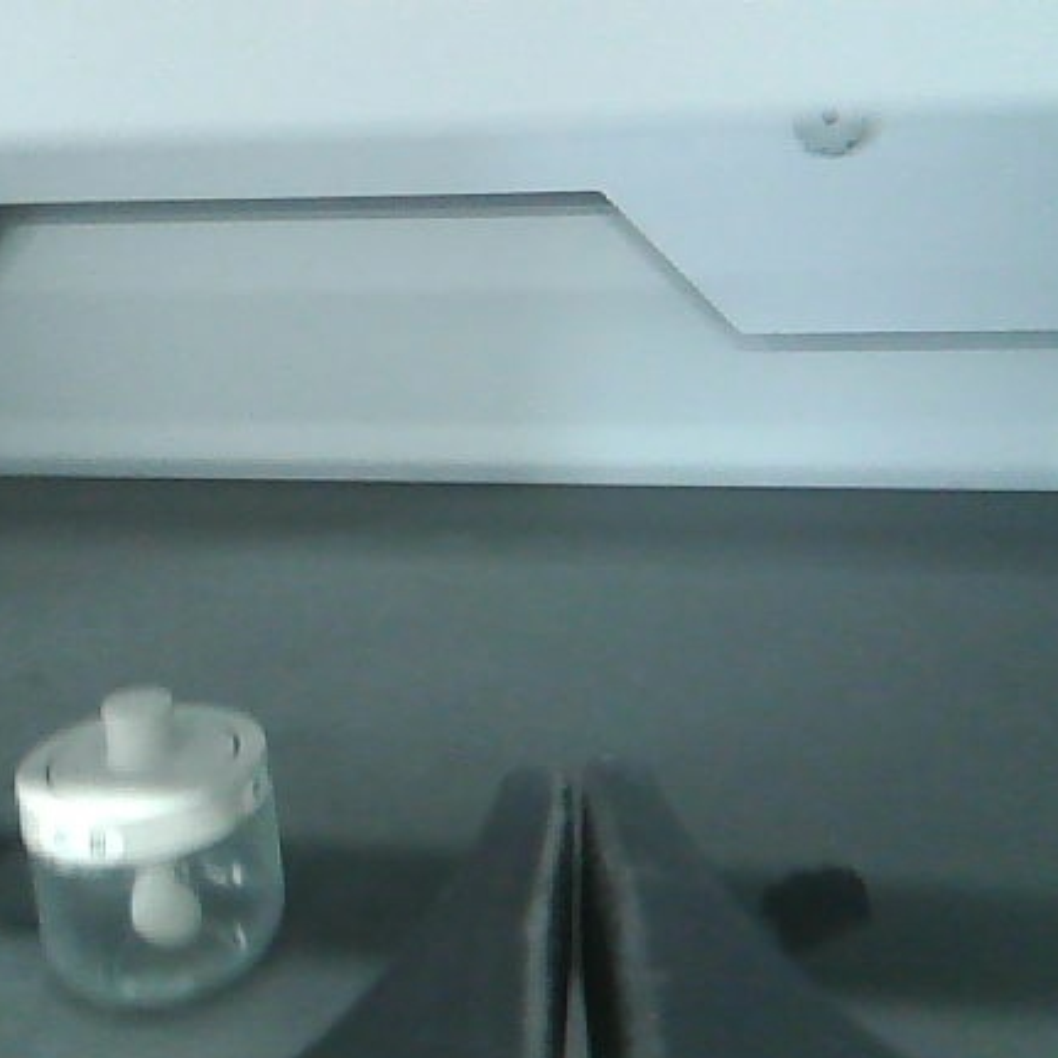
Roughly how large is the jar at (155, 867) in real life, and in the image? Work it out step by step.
True size ≈ 10.8 cm
Opposite edges: (128, 691), (176, 1002)
Apparent size = √((176 − 128)² + (1002 − 691)²) = 315 px
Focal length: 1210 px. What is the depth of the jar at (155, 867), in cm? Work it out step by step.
Depth = focal length × true size / apparent size = 1210 × 10.8 / 315 = 41.5 cm
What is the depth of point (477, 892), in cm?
9.3
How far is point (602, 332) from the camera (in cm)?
98.0
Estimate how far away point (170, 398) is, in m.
1.07
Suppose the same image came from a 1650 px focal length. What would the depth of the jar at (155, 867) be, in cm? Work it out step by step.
Depth = focal length × true size / apparent size = 1650 × 10.8 / 315 = 56.6 cm
